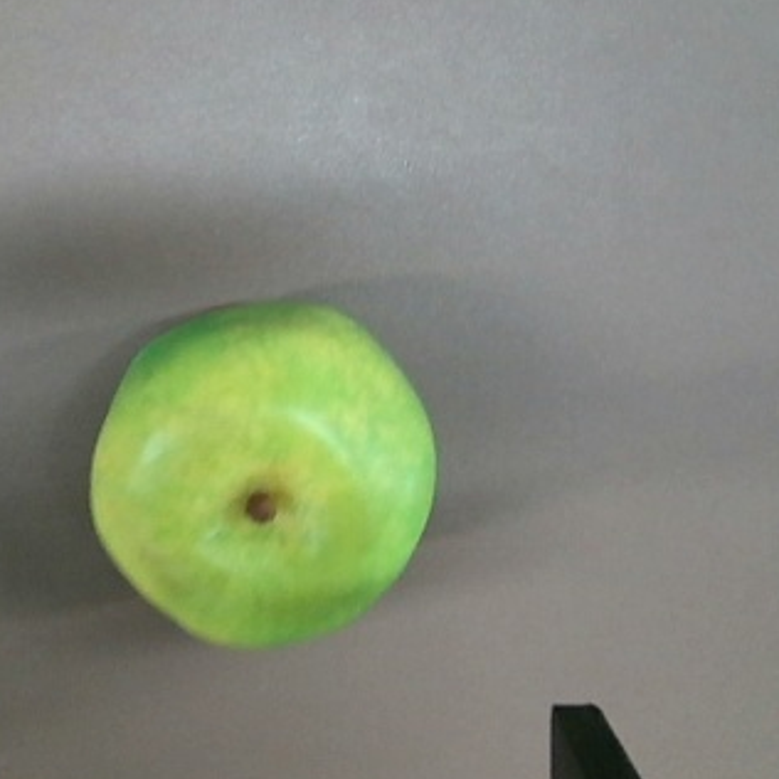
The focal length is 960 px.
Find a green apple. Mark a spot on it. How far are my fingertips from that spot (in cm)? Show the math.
Where the fingertips would meet: at (271, 726), depth ~ 16.4 cm
Green apple: at (265, 459), depth ~ 20.8 cm
Forward = object depth - fingertip depth = 20.8 - 16.4 = 4.4 cm
Right of the fingertips ~ -0.4 cm
Down from the fingertips ~ -4.2 cm
Total distance = sqrt(forward**2 + right**2 + down**2) = sqrt(4.4**2 + (-0.4)**2 + (-4.2)**2) = 6.1 cm
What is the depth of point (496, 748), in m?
0.297
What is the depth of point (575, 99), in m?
0.262
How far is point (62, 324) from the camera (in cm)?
26.0
